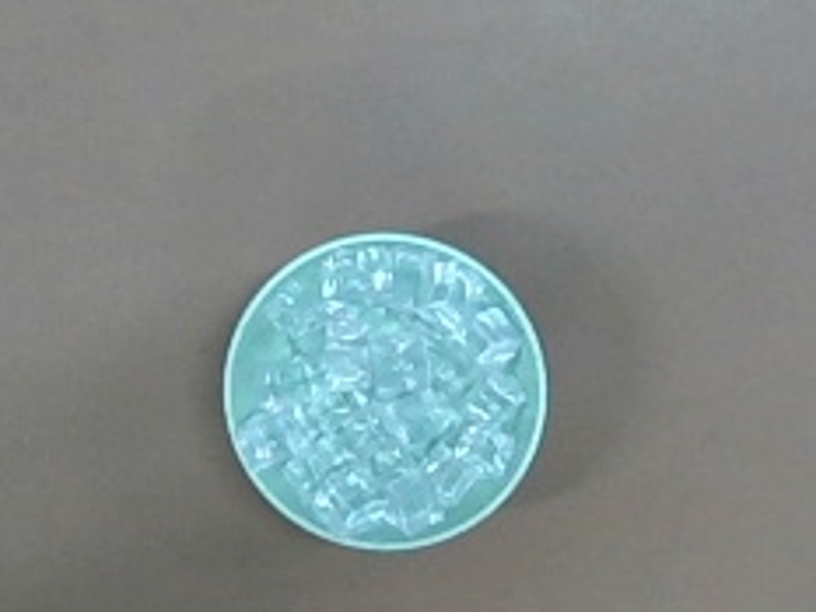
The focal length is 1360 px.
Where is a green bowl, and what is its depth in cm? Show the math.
Position in the image: (267, 365)
Edge pixels: (225, 391), (544, 391)
Size in the image = 544 - 225 = 319 px
Physical size ~ 13.4 cm
Depth = focal length * physical size / size in the image = 1360 * 13.4 / 319 = 57.1 cm
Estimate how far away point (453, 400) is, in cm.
58.5
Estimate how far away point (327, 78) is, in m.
0.605
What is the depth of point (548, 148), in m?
0.608
